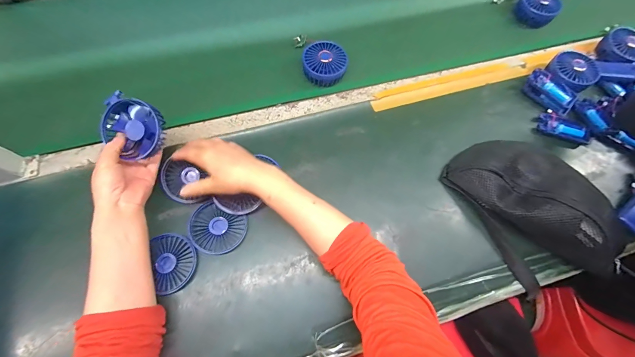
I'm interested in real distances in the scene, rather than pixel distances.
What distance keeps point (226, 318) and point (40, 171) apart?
40.1 centimetres

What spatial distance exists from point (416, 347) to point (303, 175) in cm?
32.1

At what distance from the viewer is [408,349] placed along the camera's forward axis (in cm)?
25.4

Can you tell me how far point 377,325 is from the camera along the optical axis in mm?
296

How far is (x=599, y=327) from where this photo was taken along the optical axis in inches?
25.56

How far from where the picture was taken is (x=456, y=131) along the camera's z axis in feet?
1.75

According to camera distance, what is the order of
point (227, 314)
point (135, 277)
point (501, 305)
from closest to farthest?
point (135, 277) → point (227, 314) → point (501, 305)

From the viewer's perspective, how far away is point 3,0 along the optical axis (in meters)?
0.62

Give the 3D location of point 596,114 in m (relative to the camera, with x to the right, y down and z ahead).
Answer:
(0.521, -0.119, 0.537)

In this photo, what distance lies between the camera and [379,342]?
28.0cm

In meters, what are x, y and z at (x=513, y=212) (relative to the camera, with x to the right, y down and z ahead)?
(0.302, 0.053, 0.443)

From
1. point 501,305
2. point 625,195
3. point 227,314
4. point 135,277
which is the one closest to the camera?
point 135,277

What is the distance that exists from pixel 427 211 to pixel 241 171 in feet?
1.08

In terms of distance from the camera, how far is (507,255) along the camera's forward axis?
474 mm

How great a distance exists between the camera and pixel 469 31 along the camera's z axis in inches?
24.89

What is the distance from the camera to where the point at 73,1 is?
650mm

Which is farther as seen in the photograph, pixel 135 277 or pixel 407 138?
pixel 407 138

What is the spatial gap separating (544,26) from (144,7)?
3.003ft

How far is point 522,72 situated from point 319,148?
45.6cm

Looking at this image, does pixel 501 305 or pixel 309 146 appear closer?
pixel 309 146

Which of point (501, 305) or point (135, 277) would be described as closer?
point (135, 277)

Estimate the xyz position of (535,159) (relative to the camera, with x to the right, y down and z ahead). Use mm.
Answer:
(364, -31, 480)

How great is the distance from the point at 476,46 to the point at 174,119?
67.2cm
